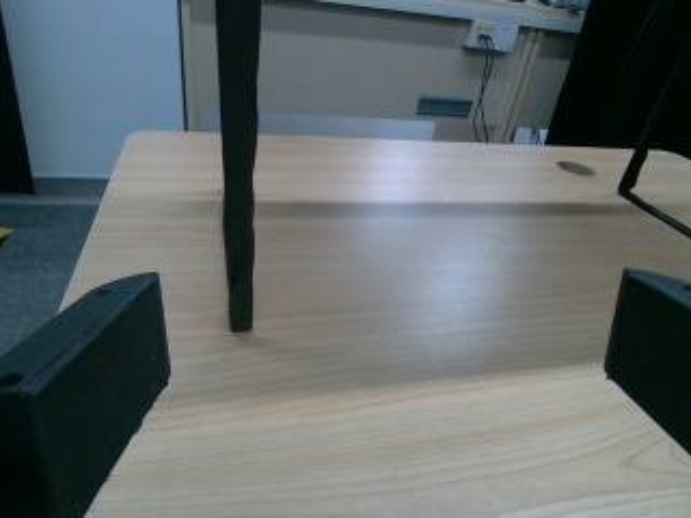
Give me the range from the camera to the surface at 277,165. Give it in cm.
48.6 cm.

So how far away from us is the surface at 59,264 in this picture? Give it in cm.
129.5 cm.

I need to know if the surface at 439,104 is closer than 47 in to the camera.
No.

